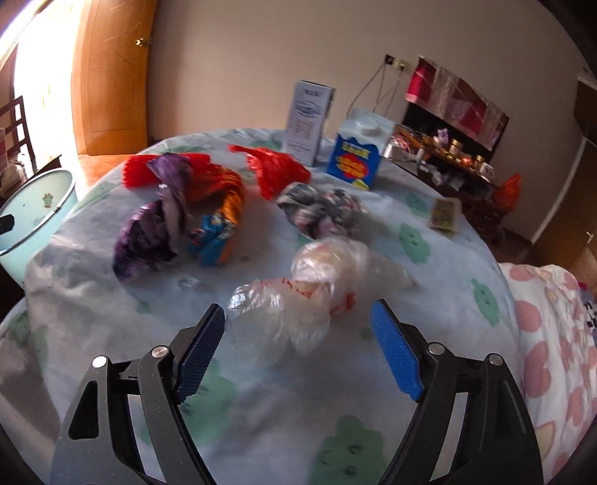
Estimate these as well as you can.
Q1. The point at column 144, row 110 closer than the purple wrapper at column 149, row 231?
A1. no

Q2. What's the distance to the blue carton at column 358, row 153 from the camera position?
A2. roughly 306 millimetres

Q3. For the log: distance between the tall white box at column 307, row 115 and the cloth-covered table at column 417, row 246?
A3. roughly 235 millimetres

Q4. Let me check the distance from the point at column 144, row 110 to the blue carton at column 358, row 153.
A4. roughly 1802 millimetres

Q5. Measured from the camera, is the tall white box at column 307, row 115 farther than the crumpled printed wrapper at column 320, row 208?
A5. yes

